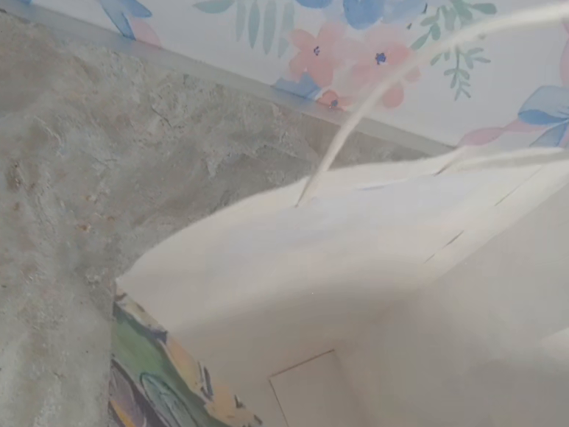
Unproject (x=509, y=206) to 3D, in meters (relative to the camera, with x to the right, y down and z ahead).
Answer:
(0.105, -0.001, 0.247)

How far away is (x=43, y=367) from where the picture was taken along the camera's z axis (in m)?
0.347

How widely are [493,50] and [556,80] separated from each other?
0.079 meters

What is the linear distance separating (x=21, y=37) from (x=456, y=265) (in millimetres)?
449

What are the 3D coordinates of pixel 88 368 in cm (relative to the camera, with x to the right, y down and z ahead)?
(-15.2, 11.2, 35.7)

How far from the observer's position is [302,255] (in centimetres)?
23.7

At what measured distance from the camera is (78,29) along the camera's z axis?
535 millimetres

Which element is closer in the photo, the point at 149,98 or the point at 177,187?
the point at 177,187

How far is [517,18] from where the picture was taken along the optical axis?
1.638ft

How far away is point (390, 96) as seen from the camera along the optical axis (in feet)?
1.948

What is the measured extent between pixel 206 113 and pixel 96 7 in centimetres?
16.0

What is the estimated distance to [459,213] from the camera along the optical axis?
248mm

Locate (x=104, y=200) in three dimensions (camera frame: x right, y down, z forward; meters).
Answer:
(-0.162, -0.009, 0.432)

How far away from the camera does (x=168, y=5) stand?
528mm

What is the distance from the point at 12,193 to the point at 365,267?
1.013 feet

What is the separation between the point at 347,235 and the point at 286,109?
341mm

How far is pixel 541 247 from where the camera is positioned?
0.247m

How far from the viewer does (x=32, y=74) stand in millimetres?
472
